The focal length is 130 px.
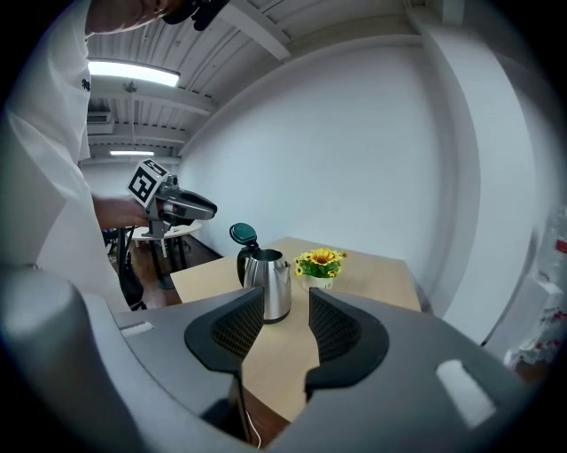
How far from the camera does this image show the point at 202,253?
2.56 metres

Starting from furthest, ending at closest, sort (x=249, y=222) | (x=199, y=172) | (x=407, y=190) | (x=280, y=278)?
(x=199, y=172) → (x=249, y=222) → (x=407, y=190) → (x=280, y=278)

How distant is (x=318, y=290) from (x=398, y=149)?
112.3 centimetres

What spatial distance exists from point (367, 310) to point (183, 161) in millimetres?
4910

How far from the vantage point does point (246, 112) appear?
4.881 ft

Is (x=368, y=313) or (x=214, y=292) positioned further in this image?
(x=214, y=292)

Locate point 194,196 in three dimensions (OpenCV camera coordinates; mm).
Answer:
(-212, -64, 277)

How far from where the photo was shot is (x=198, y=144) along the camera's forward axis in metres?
2.54

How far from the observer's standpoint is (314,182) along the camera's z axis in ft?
3.62

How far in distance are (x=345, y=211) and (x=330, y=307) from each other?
1.02 metres

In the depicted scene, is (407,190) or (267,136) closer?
(407,190)

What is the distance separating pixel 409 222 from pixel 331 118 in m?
1.01

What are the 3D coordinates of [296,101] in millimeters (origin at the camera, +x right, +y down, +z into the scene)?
(116, -1237, 1063)

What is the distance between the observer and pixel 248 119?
4.850 feet

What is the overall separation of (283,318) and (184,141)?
4780 mm

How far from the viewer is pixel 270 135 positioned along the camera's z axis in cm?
130.7

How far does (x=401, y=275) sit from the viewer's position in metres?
0.58

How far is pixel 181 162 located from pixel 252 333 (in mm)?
5250

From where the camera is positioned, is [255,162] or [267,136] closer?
[267,136]

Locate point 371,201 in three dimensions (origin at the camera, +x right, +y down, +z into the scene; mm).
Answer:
(628, -164, 863)

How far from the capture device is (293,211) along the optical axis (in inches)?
50.05

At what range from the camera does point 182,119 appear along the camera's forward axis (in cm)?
232.6

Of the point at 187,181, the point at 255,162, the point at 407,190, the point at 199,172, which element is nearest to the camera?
the point at 407,190
